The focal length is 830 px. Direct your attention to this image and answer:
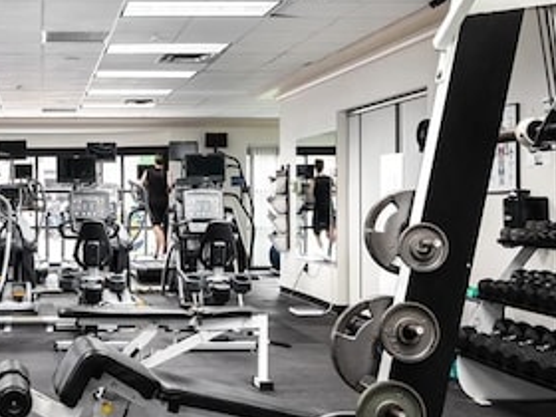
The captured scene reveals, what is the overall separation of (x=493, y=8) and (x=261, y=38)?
16.0ft

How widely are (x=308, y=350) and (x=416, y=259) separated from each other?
4.28 m

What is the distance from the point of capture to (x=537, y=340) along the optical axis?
14.7ft

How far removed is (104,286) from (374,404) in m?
5.39

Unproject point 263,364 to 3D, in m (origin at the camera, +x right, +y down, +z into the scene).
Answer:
(-0.10, 0.96, 5.18)

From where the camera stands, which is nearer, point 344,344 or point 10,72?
point 344,344

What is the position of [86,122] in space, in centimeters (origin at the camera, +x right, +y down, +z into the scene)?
(-326, -147, 1377)

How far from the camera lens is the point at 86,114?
13117 millimetres

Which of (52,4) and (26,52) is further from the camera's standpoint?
(26,52)

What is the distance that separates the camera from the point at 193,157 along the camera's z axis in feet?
28.2

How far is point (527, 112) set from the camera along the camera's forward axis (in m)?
5.83

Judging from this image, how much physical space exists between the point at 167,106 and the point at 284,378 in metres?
7.31

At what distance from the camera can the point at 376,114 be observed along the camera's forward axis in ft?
27.6

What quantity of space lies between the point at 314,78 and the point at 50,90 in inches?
131

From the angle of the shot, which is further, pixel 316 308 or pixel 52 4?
pixel 316 308

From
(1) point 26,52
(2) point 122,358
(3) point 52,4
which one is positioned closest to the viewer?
(2) point 122,358

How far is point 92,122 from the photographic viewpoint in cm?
1381

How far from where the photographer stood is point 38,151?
539 inches

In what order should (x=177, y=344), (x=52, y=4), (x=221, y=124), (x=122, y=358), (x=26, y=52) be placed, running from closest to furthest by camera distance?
(x=122, y=358) < (x=177, y=344) < (x=52, y=4) < (x=26, y=52) < (x=221, y=124)

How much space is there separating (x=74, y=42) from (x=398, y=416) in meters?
5.55

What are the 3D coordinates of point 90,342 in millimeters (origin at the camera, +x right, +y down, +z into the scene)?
(-700, 501, 3036)

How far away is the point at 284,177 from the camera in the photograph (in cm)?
1004

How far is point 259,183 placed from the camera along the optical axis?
47.5 ft
